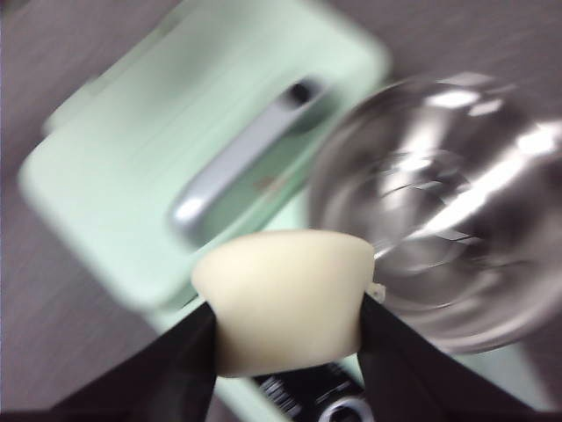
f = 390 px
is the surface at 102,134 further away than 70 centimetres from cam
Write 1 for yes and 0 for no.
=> 0
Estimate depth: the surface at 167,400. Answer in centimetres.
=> roughly 7.8 centimetres
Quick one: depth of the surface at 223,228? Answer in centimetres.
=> roughly 27.1 centimetres
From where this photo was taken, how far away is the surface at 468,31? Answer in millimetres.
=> roughly 415 millimetres
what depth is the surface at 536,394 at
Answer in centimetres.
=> roughly 20.8 centimetres
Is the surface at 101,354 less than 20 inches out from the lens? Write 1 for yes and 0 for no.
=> 1
